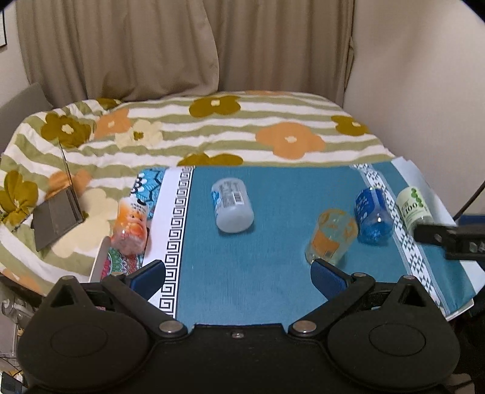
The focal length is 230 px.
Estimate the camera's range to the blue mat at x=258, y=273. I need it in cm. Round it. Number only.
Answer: 33
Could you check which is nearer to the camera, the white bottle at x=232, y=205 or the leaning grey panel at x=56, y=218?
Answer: white bottle
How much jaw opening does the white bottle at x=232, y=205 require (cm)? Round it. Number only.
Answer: 6
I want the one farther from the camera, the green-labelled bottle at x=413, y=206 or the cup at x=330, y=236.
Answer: green-labelled bottle
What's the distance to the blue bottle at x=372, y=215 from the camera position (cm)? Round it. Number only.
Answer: 33
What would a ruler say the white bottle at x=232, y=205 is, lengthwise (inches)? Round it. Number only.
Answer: 4
